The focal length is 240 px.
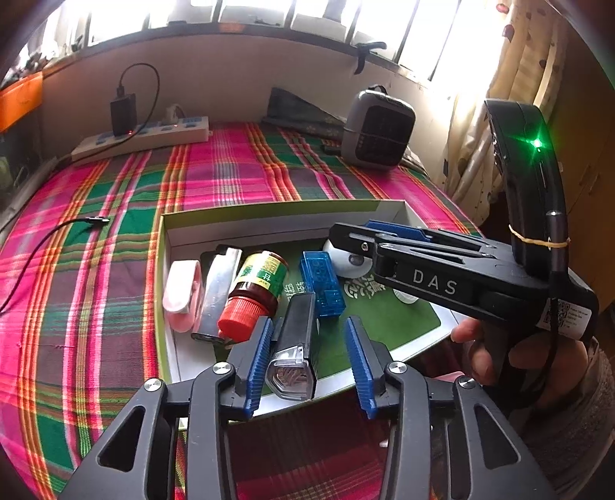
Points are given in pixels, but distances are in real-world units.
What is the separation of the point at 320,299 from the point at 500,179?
2.867 feet

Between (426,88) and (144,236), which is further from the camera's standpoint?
(426,88)

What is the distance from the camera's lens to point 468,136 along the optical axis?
42.4cm

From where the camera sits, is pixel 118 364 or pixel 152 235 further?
pixel 152 235

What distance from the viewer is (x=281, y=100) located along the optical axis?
0.392 meters

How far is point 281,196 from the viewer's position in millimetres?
258

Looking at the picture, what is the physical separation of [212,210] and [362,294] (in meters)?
0.137

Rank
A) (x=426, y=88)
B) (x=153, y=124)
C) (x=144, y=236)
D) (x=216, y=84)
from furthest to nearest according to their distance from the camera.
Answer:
(x=426, y=88) → (x=216, y=84) → (x=153, y=124) → (x=144, y=236)

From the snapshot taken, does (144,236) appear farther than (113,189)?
No

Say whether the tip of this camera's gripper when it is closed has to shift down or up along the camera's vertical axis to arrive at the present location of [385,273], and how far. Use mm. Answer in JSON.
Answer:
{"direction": "up", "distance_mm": 29}

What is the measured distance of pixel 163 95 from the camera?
0.990ft

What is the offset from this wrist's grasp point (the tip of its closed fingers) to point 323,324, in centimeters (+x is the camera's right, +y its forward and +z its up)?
(1.2, 3.4, -1.0)

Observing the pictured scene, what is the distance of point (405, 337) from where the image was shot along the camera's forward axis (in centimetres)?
17.2

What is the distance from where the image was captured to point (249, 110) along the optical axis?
399 millimetres

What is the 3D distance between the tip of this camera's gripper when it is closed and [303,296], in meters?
0.023

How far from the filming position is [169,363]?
0.103 m

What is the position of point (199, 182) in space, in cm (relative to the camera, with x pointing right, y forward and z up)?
(-12.3, 24.2, 9.1)

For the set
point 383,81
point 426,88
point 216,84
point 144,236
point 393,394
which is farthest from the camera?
point 426,88

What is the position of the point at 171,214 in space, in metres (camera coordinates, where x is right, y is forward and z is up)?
(-0.102, 0.155, 0.036)

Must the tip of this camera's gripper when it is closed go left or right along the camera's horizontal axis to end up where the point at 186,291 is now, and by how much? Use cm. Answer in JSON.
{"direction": "left", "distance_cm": 7.2}

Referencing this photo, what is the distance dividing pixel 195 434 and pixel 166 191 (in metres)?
0.249

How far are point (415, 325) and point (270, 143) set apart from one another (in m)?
0.345

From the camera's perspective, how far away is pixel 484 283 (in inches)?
2.86

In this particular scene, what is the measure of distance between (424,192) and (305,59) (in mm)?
355

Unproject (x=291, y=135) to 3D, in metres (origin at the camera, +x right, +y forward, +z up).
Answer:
(-0.029, 0.406, 0.239)

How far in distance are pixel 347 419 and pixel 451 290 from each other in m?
0.102

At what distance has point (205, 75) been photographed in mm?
310
